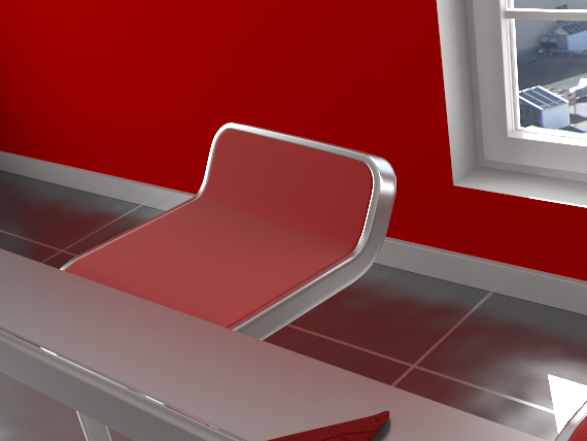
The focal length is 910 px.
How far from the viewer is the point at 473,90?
8.10ft

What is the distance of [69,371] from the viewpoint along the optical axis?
678 millimetres

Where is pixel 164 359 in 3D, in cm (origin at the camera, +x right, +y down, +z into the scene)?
(-10, 10, 67)

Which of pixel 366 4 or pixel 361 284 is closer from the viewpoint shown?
pixel 366 4

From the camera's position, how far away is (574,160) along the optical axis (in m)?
2.34

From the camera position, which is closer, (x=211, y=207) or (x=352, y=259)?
(x=352, y=259)

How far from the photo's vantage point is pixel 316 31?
8.39ft

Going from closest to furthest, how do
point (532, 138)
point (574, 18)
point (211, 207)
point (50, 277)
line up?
1. point (50, 277)
2. point (211, 207)
3. point (574, 18)
4. point (532, 138)

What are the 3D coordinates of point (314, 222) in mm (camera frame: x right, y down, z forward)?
(32, 3, 1392)

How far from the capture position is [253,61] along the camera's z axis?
277 centimetres

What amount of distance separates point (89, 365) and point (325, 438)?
22 centimetres

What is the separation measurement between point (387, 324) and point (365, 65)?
0.70 meters

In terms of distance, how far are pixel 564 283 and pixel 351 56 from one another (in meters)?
0.83

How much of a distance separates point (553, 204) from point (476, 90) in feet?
1.25

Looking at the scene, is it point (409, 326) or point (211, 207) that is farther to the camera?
point (409, 326)

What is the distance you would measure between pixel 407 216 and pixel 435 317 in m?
0.33

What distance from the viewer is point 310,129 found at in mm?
2742

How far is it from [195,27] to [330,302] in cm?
97

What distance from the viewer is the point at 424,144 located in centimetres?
249

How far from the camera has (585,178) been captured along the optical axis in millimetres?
2366

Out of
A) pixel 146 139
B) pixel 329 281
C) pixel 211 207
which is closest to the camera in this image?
pixel 329 281

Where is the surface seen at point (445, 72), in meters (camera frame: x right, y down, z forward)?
(0.38, -0.37, 2.35)

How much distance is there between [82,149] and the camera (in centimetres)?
362
